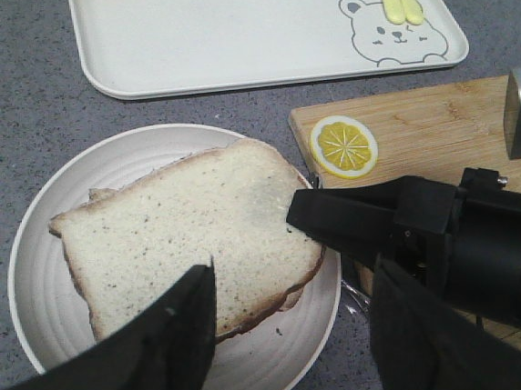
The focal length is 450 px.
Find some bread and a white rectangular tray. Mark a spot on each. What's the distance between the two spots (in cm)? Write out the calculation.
Bread: at (215, 205), depth ≈ 25.5 cm
White rectangular tray: at (150, 43), depth ≈ 38.4 cm
Gap in the image plane ≈ 15.4 cm
Depth gap = 38.4 - 25.5 = 12.9 cm
Straight-line distance = sqrt(gap in the image plane^2 + depth gap^2) = sqrt(15.4^2 + 12.9^2) = 20.1 cm
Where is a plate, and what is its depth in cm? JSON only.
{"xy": [260, 364], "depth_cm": 28.1}
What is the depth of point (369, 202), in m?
0.239
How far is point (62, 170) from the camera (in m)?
0.283
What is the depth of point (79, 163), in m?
0.290
